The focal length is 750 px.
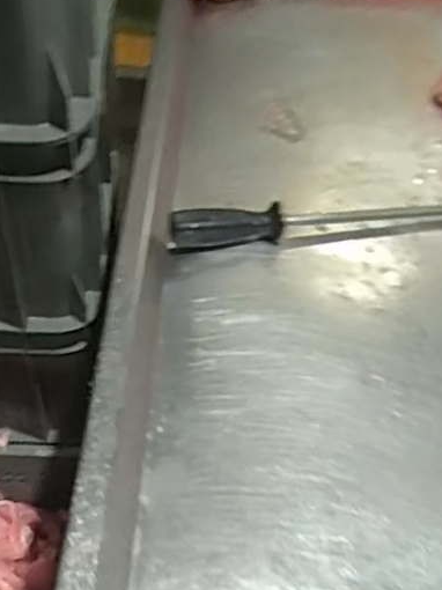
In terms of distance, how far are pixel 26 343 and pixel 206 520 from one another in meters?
0.32

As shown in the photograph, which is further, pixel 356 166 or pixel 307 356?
pixel 356 166

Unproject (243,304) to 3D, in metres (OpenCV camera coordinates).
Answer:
(0.022, 0.010, 0.739)

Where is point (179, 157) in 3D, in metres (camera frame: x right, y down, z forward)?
(-0.046, -0.151, 0.848)

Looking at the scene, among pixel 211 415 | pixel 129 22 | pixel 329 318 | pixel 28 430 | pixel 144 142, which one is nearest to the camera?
pixel 211 415

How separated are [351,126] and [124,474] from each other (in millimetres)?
563

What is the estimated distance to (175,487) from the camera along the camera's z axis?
599mm

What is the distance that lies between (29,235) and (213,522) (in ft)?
1.01

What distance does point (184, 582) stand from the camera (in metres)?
0.55

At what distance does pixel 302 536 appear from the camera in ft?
1.92

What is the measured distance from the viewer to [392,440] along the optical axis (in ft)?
2.15

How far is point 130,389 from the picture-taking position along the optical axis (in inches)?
25.29

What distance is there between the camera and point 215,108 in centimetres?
93.2

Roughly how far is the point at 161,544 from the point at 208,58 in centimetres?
69.8

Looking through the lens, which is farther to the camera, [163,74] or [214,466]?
[163,74]

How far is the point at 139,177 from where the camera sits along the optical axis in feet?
2.66

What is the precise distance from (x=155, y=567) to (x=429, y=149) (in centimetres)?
63.4

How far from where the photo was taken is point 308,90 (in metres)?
1.00

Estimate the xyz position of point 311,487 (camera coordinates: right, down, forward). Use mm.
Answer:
(76, 161, 616)

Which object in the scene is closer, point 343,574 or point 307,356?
point 343,574

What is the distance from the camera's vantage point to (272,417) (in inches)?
26.06

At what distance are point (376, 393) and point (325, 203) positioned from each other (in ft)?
0.91

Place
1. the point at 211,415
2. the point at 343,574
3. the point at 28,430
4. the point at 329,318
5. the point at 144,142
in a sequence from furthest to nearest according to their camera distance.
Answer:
the point at 28,430, the point at 144,142, the point at 329,318, the point at 211,415, the point at 343,574
